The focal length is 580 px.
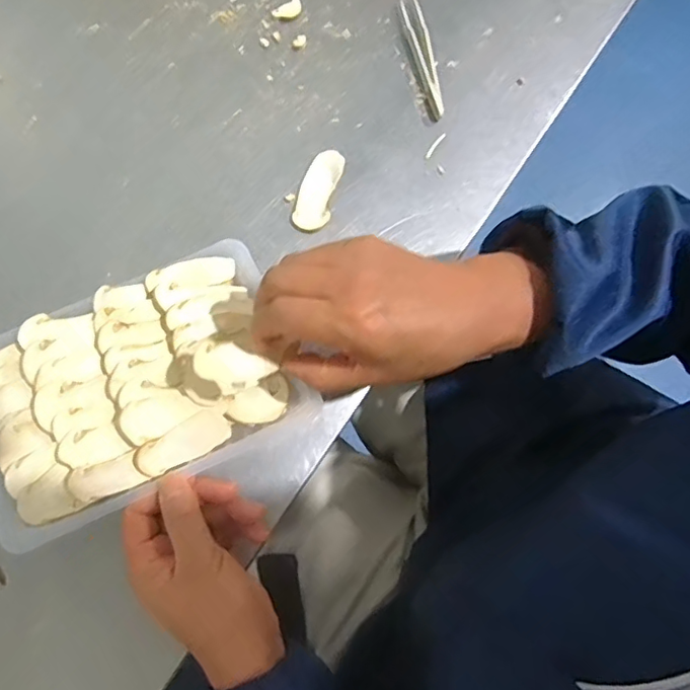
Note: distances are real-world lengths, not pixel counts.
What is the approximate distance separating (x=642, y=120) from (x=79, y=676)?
158.5cm

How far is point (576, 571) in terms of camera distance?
0.267 metres

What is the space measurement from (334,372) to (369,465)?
22.0 cm

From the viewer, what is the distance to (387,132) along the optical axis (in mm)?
461

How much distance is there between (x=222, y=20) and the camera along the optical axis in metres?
0.464

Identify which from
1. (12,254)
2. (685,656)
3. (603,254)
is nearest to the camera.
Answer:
(685,656)

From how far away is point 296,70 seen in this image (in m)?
0.464

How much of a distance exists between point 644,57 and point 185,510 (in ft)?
5.117

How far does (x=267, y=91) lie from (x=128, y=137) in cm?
11.7

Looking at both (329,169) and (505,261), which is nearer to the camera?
(505,261)

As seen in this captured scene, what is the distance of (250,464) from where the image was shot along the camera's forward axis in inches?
15.43

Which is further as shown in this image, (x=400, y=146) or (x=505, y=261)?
(x=400, y=146)

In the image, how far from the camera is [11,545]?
0.323 m

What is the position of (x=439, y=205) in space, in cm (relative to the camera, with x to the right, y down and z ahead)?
(7.1, -10.8, 45.5)

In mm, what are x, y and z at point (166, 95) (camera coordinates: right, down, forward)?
(-143, -199, 444)

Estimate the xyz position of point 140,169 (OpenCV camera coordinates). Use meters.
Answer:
(-0.159, -0.136, 0.430)

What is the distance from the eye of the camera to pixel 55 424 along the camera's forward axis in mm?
344

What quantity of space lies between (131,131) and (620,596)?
16.97 inches

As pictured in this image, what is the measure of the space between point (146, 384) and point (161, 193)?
161 millimetres

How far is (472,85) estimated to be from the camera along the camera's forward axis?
0.476 meters

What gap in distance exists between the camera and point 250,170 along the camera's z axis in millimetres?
438

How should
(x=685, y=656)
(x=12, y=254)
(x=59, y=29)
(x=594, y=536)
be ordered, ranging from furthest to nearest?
(x=59, y=29), (x=12, y=254), (x=594, y=536), (x=685, y=656)
